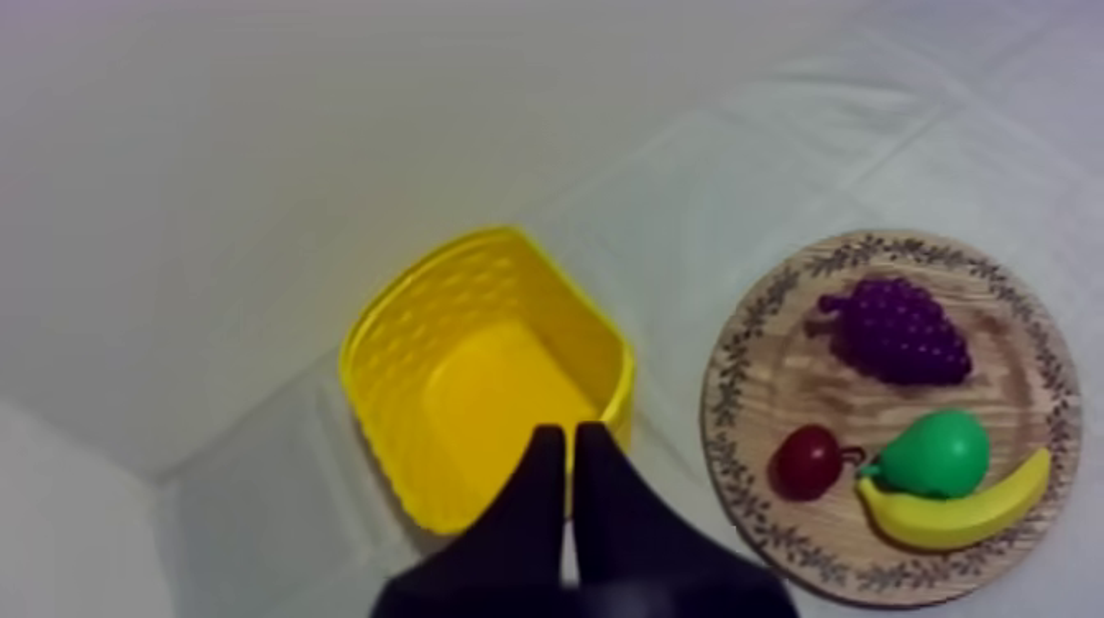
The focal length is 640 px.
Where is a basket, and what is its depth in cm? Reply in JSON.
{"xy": [477, 380], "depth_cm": 58.1}
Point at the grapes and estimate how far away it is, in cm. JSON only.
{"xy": [901, 329], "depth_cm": 43.1}
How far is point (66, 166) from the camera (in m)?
0.40
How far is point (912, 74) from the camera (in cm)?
62.4
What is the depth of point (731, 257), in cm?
57.3
